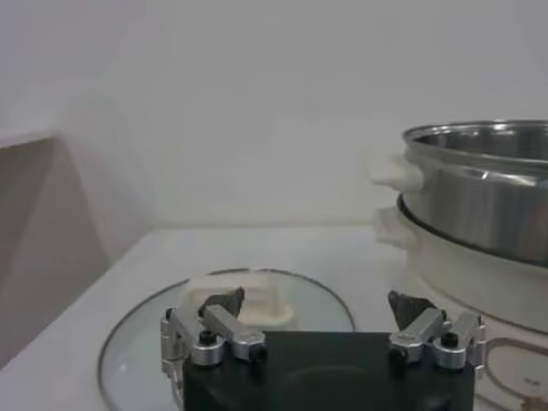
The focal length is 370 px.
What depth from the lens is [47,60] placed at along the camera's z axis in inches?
27.52

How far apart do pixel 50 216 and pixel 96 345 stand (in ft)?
1.48

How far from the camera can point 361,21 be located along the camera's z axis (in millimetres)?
625

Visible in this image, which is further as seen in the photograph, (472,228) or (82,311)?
(82,311)

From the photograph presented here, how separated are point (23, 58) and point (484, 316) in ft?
2.73

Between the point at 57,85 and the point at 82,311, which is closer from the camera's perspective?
the point at 82,311

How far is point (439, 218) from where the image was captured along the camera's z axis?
0.30 meters

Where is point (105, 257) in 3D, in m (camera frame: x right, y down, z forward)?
(-0.362, 0.112, 0.822)

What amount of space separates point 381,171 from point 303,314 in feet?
0.74

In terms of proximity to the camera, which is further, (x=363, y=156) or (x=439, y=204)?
(x=363, y=156)

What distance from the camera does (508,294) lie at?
0.882 ft

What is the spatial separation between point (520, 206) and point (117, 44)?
690mm

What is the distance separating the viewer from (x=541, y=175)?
0.23 meters

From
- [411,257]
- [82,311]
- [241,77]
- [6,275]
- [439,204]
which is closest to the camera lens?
[439,204]

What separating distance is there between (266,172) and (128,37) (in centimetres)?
34.1

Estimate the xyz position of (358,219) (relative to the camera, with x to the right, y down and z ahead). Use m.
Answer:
(0.173, 0.028, 0.736)

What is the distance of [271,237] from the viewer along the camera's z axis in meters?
0.70

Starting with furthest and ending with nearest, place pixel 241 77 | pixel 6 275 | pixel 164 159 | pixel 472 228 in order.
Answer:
1. pixel 6 275
2. pixel 164 159
3. pixel 241 77
4. pixel 472 228

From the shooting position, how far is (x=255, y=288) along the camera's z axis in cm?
41.1

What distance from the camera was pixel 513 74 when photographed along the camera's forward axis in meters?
0.62

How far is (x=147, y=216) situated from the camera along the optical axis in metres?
0.78

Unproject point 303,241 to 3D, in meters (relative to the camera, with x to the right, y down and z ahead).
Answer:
(0.054, 0.067, 0.676)

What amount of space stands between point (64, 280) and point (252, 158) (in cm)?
51.5
